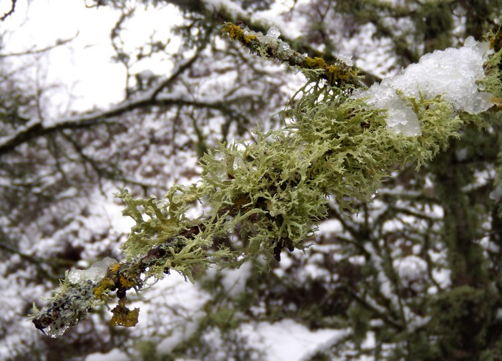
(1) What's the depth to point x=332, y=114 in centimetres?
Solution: Depth: 24.2 centimetres.
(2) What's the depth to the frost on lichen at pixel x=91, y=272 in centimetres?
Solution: Depth: 21.6 centimetres.
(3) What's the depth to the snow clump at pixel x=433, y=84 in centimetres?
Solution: Depth: 26.8 centimetres.
